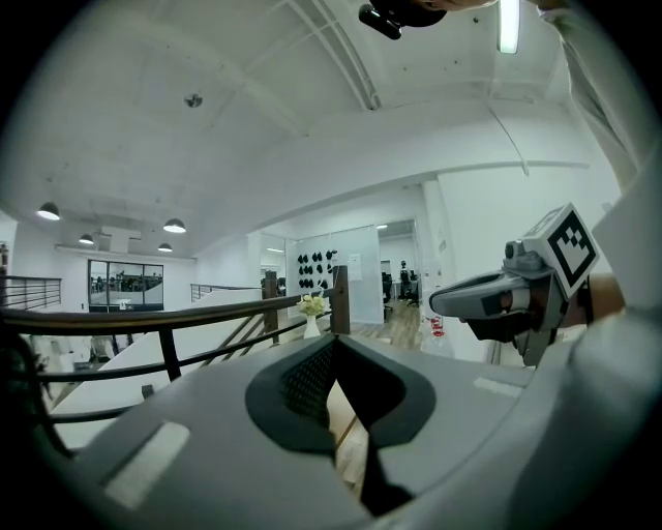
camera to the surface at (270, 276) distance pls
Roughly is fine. The camera is 252cm from the surface at (270, 276).
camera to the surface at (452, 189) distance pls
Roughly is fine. The camera is 121cm from the surface at (452, 189).
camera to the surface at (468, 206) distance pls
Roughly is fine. The camera is 113cm from the surface at (468, 206).
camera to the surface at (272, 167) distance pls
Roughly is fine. The camera is 244cm from the surface at (272, 167).
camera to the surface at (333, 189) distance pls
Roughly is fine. The camera is 183cm from the surface at (333, 189).
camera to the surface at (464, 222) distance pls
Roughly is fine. The camera is 115cm from the surface at (464, 222).
